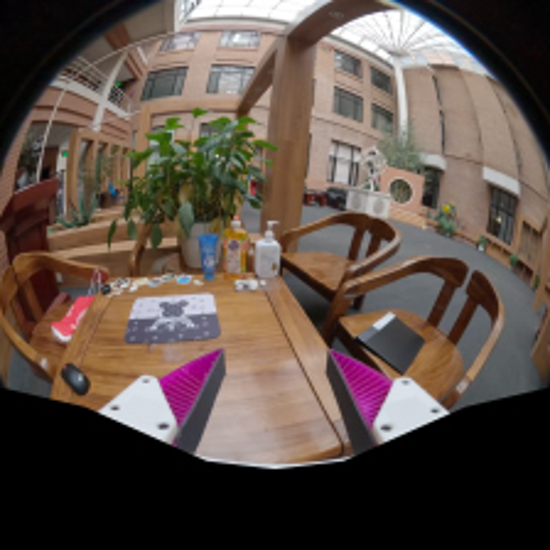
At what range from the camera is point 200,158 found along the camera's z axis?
1014 mm

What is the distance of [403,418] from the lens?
0.06 meters

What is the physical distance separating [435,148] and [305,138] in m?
7.66

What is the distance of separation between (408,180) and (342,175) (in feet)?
8.40

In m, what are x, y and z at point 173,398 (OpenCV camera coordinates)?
(-0.051, 0.062, 0.085)

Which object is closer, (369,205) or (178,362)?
(178,362)

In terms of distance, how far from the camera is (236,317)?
55.5 centimetres

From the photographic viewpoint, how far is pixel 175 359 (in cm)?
39.6

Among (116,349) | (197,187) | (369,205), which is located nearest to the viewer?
(116,349)

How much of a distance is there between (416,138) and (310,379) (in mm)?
9471

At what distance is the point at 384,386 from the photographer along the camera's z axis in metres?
0.10

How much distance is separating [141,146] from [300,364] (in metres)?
4.99

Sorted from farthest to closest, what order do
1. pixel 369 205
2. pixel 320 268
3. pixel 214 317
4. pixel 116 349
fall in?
pixel 369 205 → pixel 320 268 → pixel 214 317 → pixel 116 349

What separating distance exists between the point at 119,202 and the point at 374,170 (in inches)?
299.97

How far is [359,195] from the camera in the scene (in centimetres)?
534.6

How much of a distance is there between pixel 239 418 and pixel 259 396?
6.0 cm

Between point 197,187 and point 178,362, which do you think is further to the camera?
point 197,187

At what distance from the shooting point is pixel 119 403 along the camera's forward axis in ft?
0.21

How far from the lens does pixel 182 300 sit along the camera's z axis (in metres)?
0.59

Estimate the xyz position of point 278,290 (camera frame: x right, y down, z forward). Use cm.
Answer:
(1.1, 5.3, 69.4)

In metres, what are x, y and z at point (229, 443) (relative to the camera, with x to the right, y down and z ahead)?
(-0.072, 0.264, 0.250)

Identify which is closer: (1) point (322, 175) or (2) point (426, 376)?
(2) point (426, 376)

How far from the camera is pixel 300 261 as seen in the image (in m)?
1.40
